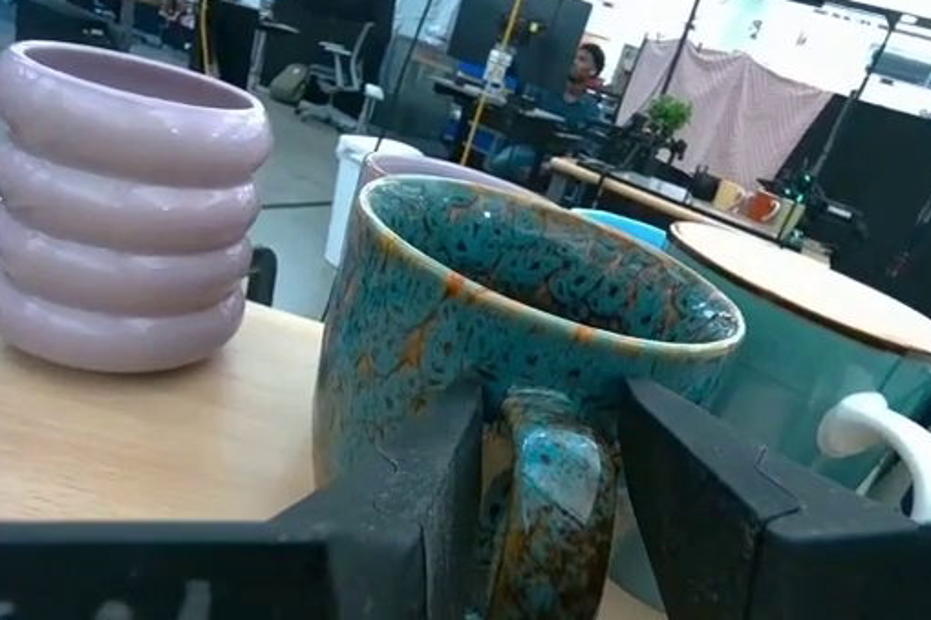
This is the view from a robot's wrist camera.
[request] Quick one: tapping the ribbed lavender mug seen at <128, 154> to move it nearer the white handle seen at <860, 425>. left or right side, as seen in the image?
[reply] left
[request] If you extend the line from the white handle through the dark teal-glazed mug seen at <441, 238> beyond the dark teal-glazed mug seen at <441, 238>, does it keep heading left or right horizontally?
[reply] left
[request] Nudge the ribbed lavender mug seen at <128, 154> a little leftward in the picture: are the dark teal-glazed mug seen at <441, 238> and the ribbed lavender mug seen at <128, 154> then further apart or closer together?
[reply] further apart
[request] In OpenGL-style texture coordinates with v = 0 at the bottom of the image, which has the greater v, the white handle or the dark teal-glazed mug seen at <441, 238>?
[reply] the dark teal-glazed mug
